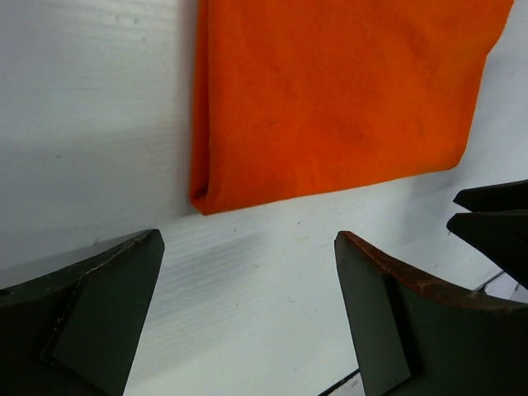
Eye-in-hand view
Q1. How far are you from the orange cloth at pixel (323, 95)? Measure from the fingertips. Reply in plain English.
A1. Close to 81 mm.

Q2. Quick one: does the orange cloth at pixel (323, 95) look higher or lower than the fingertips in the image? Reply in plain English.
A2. In the image, the orange cloth at pixel (323, 95) appears higher than the fingertips.

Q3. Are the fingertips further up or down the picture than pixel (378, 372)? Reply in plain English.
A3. In the picture, the fingertips appear further up.

